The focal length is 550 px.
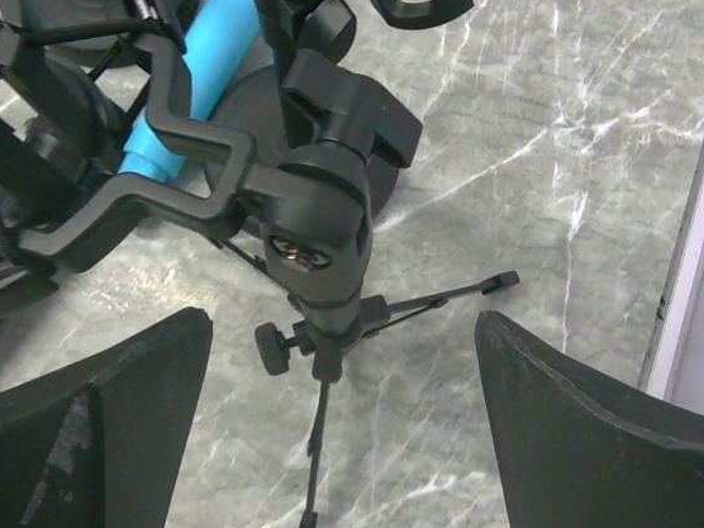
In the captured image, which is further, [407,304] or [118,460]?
[407,304]

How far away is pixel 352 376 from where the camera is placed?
0.295m

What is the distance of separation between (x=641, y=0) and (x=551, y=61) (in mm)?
82

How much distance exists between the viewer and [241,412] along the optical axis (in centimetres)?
29.0

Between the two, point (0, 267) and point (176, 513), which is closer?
point (0, 267)

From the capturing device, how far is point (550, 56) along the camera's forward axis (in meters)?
0.347

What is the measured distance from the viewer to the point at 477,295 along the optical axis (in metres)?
0.307

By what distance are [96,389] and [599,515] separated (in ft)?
0.257

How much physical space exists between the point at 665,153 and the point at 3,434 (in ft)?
1.192

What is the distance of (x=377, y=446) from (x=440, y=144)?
0.177m

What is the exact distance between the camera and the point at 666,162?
1.080 feet

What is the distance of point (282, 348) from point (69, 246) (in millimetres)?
137

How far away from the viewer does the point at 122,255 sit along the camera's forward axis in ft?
1.024

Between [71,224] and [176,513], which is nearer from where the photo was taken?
[71,224]

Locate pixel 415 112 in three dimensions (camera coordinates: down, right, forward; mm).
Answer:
(-93, 39, 336)

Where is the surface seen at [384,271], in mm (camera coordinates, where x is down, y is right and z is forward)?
(4, 18, 310)

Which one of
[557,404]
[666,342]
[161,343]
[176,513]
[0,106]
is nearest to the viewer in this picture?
[557,404]

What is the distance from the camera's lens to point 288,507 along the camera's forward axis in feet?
0.914

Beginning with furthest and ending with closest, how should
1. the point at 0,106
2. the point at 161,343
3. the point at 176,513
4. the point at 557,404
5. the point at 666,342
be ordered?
the point at 0,106 → the point at 666,342 → the point at 176,513 → the point at 161,343 → the point at 557,404

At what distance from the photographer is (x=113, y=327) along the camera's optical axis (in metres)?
0.301

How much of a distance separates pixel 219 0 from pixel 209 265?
15.5 centimetres

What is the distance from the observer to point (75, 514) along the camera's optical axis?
8.4 cm

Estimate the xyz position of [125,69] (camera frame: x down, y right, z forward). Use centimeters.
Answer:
(-12.2, -14.1, 34.2)
